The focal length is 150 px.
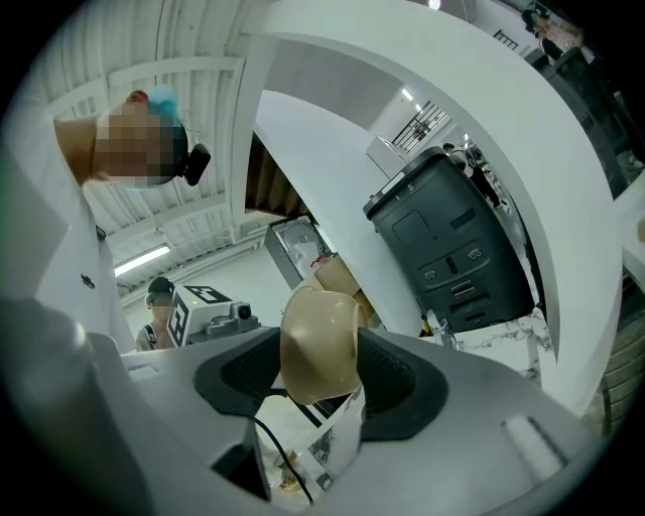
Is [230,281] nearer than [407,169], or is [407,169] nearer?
[407,169]

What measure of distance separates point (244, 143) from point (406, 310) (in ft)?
6.774

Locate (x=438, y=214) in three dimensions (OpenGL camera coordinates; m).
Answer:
(0.500, 0.174, -0.551)

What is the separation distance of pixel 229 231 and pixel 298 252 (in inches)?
75.94

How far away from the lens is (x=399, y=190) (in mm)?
632

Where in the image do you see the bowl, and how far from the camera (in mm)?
[318,342], 105 mm

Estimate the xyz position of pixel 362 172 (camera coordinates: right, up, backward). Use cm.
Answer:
(41.0, 84.5, -143.6)

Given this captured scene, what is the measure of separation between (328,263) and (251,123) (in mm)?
1474

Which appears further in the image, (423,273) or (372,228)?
(372,228)

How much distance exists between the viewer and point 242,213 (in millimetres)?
2239

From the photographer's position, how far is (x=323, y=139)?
1434mm

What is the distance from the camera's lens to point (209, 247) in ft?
9.081

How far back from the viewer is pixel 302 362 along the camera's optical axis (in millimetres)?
103

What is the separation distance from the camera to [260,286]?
3222mm

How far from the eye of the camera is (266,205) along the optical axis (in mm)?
2468

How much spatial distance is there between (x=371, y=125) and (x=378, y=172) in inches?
166.67

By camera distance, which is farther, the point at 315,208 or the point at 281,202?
the point at 281,202

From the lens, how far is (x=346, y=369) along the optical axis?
0.104 meters
